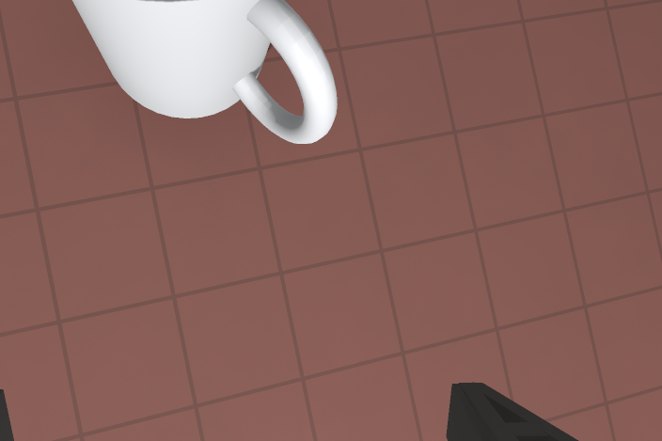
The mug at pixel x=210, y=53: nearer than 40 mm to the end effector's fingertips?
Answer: No
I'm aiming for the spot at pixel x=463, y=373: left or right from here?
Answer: Right
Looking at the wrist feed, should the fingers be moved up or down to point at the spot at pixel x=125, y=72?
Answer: Up
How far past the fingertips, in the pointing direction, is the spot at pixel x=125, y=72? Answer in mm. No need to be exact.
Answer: About 104 mm
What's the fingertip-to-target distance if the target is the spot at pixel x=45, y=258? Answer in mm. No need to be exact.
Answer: About 142 mm
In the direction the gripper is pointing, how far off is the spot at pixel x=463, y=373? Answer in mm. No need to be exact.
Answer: About 117 mm
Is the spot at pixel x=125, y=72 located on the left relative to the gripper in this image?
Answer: Yes
